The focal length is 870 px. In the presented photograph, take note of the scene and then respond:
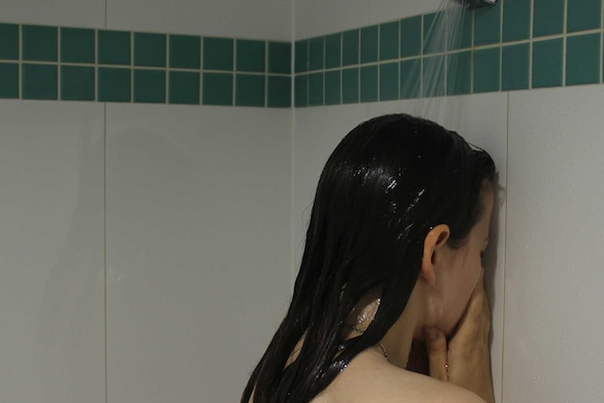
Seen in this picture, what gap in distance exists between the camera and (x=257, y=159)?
2057 millimetres

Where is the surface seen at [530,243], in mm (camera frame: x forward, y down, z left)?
(1347, 67, -359)

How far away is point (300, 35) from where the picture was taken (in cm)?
205

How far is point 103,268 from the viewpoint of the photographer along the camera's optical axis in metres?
1.90

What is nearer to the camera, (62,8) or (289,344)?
(289,344)

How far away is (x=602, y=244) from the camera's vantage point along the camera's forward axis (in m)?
1.21

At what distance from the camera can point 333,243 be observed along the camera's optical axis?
4.29 feet

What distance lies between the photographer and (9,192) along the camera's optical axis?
1806 mm

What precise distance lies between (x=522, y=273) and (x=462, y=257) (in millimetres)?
103

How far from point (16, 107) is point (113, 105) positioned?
0.20 meters

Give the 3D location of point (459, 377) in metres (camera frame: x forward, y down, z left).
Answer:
(1.42, 0.29, -0.26)

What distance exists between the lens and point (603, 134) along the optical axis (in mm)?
1199

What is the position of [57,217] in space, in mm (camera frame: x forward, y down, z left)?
(1848, 33, 508)

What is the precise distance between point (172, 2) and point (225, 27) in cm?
13

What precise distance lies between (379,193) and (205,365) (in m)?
0.89

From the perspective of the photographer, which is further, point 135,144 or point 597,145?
point 135,144

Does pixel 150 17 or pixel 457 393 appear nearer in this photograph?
pixel 457 393

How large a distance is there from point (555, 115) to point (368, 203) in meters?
0.31

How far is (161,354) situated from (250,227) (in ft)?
1.16

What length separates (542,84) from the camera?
51.7 inches

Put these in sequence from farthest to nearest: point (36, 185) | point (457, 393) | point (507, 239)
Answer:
1. point (36, 185)
2. point (507, 239)
3. point (457, 393)

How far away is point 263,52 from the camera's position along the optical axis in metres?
2.05

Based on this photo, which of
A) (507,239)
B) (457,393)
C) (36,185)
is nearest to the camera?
(457,393)
